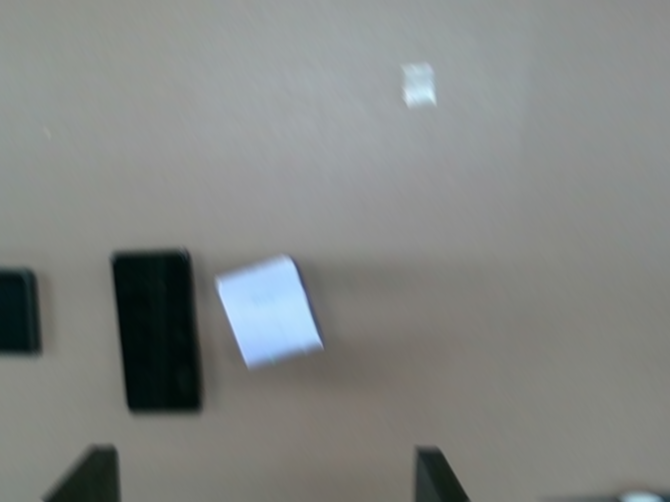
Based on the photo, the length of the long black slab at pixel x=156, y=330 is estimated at 0.154 metres.
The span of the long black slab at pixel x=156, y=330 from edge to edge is 0.072 metres.
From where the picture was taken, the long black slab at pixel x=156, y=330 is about 0.465 metres away.
